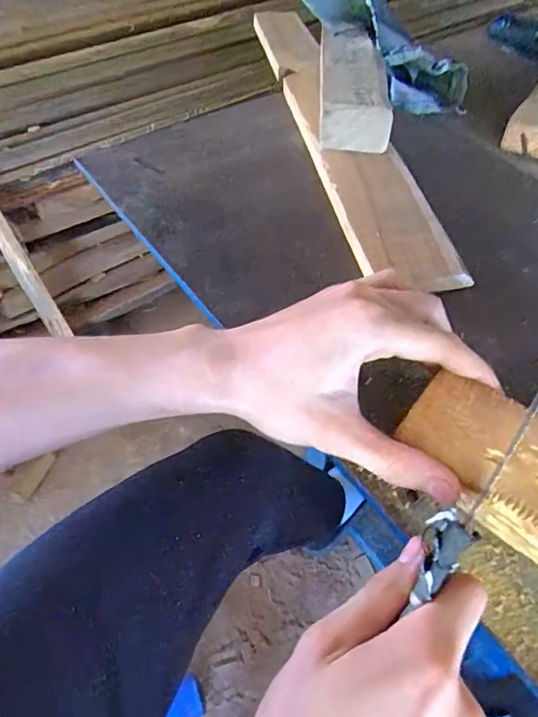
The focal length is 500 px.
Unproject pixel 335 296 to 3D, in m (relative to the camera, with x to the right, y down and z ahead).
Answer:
(0.034, -0.031, 0.251)

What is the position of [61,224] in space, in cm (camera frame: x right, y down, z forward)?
(-50.9, -32.9, 121.8)

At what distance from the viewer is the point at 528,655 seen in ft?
0.704

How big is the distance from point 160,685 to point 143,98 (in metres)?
1.306

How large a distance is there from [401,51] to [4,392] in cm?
46.6

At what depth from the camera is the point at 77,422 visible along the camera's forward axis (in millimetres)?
283

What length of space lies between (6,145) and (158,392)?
1191 mm

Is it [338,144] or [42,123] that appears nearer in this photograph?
[338,144]

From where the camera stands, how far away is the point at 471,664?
0.734m

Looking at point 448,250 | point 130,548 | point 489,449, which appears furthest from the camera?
point 130,548

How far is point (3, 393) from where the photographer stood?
0.276 metres

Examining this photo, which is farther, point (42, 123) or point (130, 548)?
point (42, 123)

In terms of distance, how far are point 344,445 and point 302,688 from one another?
0.098 meters

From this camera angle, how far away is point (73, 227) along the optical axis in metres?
1.229

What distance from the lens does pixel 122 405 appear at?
10.92 inches

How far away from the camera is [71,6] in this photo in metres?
1.206

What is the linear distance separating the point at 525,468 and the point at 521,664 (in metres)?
0.083

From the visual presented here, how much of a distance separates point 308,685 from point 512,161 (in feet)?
1.524

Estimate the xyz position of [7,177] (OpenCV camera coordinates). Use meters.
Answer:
(-0.605, -0.419, 1.147)

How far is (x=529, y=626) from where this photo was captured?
22.2cm

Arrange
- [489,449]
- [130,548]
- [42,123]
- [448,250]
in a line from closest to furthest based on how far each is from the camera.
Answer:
1. [489,449]
2. [448,250]
3. [130,548]
4. [42,123]

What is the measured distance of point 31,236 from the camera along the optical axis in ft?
4.056

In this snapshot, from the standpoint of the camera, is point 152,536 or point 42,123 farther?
point 42,123
